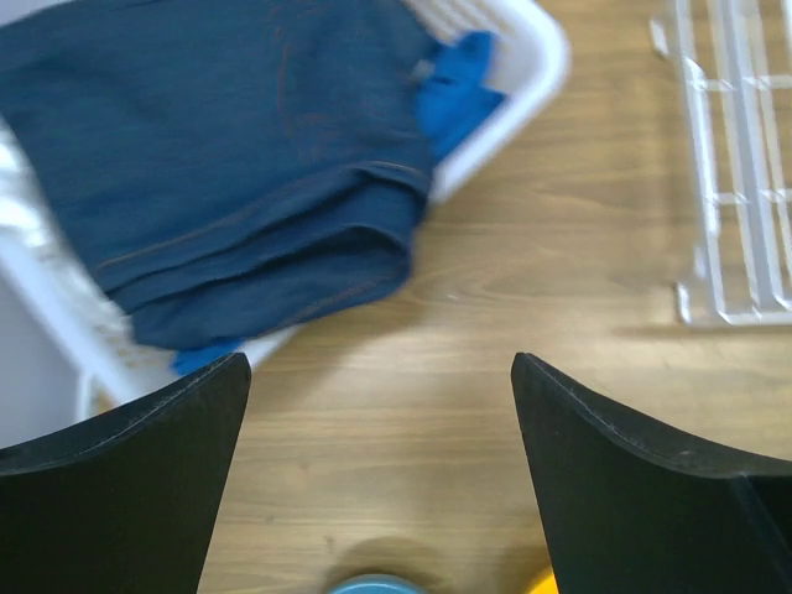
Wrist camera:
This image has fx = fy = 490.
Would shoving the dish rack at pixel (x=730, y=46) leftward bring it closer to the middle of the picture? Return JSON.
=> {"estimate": "yes"}
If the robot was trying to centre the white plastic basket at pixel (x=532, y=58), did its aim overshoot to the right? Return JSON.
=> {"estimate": "no"}
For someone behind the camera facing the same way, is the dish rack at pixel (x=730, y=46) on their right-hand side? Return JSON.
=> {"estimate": "yes"}
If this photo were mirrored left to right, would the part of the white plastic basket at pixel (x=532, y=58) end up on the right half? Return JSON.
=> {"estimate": "no"}
